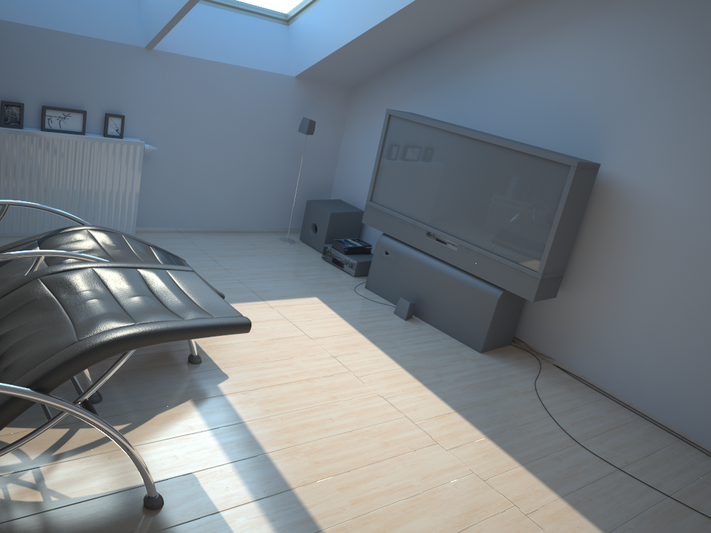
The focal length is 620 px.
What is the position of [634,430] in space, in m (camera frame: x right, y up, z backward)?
(1.69, -0.99, -3.73)

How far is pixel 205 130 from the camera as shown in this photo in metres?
5.30

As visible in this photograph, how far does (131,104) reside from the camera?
15.9 ft

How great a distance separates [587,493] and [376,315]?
2.02 metres

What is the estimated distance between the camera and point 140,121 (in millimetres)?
4939

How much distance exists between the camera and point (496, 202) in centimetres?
424

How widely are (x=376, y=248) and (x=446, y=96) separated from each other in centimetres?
140

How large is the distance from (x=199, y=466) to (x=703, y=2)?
3722mm

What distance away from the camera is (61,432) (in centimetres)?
261

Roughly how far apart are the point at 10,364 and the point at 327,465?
1.39 m

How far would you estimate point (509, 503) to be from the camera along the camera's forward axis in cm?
280

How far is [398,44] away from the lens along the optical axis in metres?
5.16

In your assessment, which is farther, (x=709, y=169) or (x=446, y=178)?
(x=446, y=178)

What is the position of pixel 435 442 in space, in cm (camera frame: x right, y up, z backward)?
(41, -90, -315)

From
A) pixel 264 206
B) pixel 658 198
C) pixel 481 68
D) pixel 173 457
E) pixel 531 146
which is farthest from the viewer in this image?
pixel 264 206

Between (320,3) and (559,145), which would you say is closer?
(559,145)

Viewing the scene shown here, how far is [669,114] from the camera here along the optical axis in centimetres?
375

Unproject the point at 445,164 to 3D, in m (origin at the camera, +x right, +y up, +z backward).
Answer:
(0.66, 0.75, -4.53)

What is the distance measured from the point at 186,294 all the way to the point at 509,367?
2491mm

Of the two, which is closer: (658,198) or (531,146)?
(658,198)

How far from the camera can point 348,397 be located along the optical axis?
3.39m

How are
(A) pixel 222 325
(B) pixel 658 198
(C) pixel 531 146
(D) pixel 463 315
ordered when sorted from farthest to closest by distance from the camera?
(D) pixel 463 315, (C) pixel 531 146, (B) pixel 658 198, (A) pixel 222 325

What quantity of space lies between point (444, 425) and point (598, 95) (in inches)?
95.5
